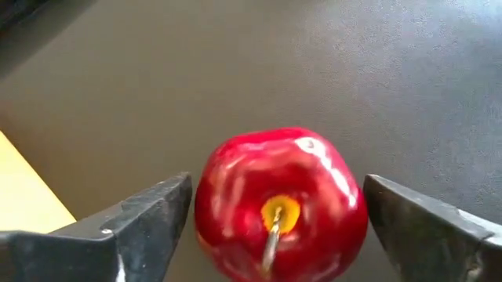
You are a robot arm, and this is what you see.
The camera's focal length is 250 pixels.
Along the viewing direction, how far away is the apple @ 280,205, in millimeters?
89 mm
